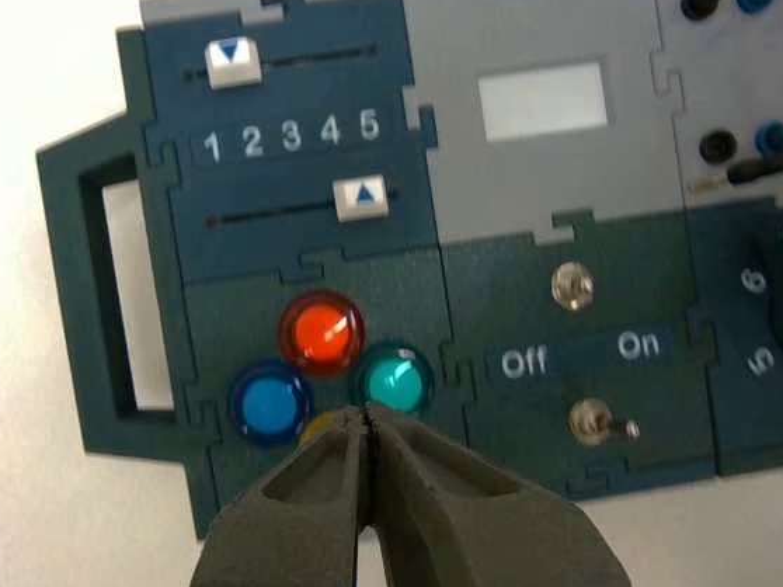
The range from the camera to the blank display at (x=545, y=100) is 23 centimeters.
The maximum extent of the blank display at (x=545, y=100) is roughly 5 centimeters.
